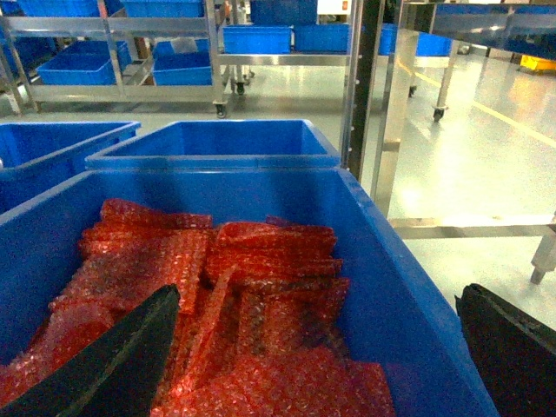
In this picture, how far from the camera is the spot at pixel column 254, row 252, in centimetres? The camera sees the spot at pixel column 254, row 252 at a depth of 39.0 centimetres.
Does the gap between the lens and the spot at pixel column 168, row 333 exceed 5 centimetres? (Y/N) Y
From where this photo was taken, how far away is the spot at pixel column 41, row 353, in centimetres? The spot at pixel column 41, row 353 is at a depth of 26.9 centimetres.
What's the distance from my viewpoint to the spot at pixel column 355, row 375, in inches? The spot at pixel column 355, row 375 is at a depth of 9.6 inches.
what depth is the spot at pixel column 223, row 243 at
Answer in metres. The range from the camera to the spot at pixel column 223, row 243 is 0.389 metres.
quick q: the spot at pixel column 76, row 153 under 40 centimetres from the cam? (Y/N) N
